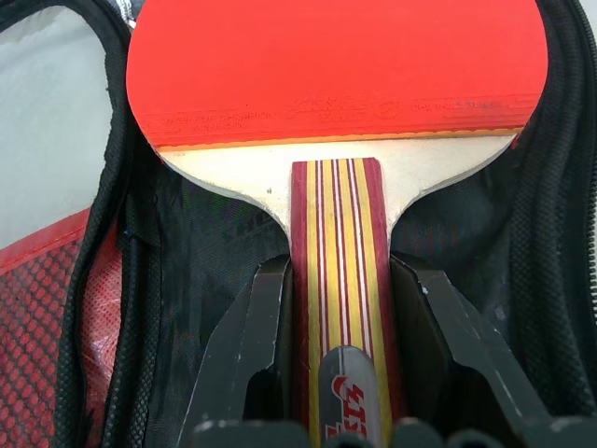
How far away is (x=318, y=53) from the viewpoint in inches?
4.59

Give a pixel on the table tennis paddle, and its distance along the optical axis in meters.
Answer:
(337,112), 0.111 meters

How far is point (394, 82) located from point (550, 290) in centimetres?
7.3

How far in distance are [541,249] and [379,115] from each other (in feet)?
0.20

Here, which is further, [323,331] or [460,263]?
[460,263]

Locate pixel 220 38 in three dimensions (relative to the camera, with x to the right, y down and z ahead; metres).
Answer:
(-0.024, -0.061, 0.120)

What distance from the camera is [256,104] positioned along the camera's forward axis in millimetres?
114

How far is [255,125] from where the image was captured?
0.11m

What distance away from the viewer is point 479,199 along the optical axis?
0.391ft

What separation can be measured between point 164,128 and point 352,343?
8.3cm

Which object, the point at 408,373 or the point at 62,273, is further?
the point at 62,273

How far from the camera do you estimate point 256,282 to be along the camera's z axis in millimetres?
78

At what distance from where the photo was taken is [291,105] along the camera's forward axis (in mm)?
113

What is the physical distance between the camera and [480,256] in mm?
112

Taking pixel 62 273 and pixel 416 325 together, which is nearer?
pixel 416 325

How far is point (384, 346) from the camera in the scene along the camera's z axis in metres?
0.08

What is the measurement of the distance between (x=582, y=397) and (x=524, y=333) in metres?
0.02

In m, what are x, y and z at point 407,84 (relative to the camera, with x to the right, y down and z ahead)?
(0.035, -0.042, 0.111)
